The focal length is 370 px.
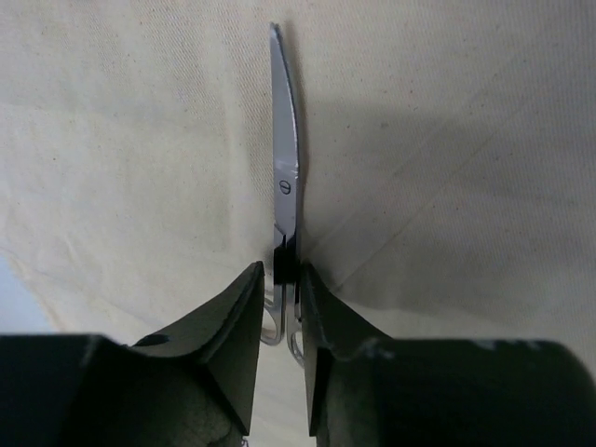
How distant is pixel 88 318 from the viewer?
0.261 meters

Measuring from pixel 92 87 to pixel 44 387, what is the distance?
13.0 cm

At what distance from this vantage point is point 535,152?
0.291 feet

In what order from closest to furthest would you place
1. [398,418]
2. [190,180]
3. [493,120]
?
1. [398,418]
2. [493,120]
3. [190,180]

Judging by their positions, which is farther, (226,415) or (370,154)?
(370,154)

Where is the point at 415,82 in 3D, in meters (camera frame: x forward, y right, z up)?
(0.090, 0.030, 0.036)

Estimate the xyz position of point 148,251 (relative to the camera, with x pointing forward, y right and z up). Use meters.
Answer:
(0.180, -0.073, -0.012)

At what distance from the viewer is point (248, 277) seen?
12.1cm

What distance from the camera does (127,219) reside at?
0.171 meters

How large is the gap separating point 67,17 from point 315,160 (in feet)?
0.305

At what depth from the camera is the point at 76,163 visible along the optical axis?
161 mm

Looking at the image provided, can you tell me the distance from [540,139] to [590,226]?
0.029 meters

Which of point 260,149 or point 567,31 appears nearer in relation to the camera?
point 567,31

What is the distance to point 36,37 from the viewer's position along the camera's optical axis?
0.127 metres

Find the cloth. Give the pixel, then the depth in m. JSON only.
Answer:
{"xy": [139, 139], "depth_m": 0.137}

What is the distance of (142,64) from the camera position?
0.384ft

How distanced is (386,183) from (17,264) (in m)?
0.270

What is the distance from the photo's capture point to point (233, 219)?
143 mm
